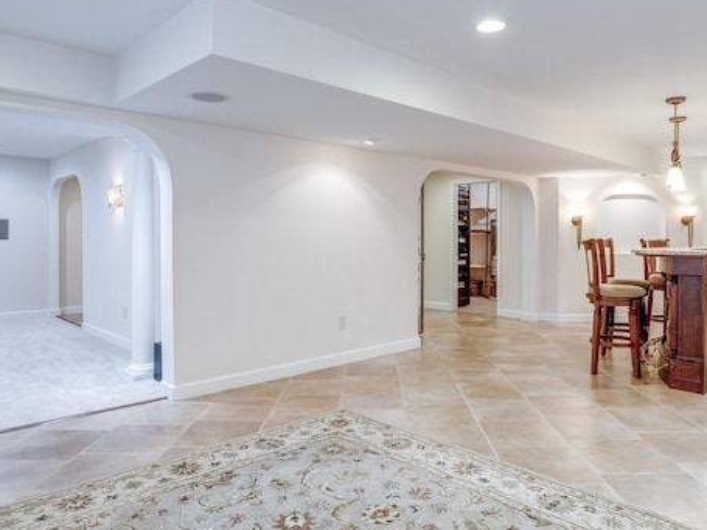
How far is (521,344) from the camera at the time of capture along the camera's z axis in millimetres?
6023

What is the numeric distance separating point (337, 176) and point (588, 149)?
8.72ft

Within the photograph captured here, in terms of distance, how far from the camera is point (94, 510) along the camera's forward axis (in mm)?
2412

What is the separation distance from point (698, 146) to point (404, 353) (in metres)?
4.73

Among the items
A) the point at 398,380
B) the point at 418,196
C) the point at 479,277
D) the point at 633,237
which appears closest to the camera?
the point at 398,380

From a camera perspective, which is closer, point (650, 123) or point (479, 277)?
point (650, 123)

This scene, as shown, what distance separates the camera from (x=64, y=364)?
5390mm

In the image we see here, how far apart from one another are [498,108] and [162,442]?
3468 mm

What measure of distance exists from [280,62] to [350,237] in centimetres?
247

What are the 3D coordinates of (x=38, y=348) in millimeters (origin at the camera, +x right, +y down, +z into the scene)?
(-3451, 921, 6111)

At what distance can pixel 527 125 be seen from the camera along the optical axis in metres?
4.65

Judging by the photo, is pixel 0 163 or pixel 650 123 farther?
pixel 0 163

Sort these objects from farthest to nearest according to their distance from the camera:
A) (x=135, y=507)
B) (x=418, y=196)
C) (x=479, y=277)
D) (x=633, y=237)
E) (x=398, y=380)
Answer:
(x=479, y=277) → (x=633, y=237) → (x=418, y=196) → (x=398, y=380) → (x=135, y=507)

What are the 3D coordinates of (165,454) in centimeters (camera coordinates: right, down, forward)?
(-105, 106, 307)

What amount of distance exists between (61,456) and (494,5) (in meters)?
3.41

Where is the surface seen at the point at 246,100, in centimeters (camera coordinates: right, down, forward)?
(-68, -106, 349)

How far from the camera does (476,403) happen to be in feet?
12.7

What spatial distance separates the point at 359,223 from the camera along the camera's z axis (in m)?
5.30

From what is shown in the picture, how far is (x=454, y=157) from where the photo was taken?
5.76 metres

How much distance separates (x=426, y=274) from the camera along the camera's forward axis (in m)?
9.23

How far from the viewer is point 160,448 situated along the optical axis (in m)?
3.17

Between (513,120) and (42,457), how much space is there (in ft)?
13.5
